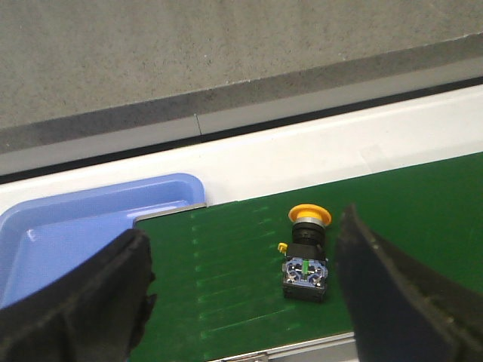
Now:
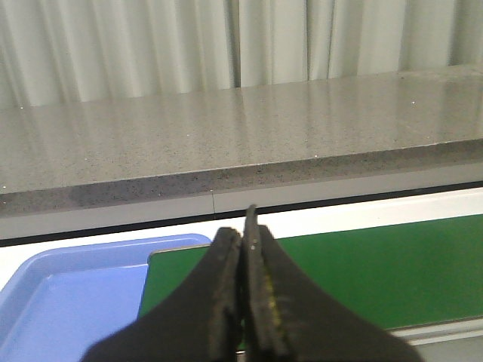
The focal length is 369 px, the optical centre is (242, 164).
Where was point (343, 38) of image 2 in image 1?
out of view
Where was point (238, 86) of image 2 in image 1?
out of view
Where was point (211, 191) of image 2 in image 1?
[195, 115]
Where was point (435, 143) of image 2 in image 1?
[464, 35]
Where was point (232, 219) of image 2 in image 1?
[222, 141]
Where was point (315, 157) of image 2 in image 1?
[318, 65]
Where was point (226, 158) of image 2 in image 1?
[208, 71]
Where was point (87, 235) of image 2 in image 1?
[62, 170]
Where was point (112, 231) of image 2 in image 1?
[89, 164]
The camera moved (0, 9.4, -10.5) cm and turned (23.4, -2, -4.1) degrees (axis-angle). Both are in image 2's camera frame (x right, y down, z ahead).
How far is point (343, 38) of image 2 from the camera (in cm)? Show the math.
Match in image 1: out of view, so can't triangulate
Depth by eye ~ 118.8 cm
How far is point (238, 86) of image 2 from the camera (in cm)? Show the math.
Match in image 1: out of view, so can't triangulate
Depth by eye ~ 122.0 cm
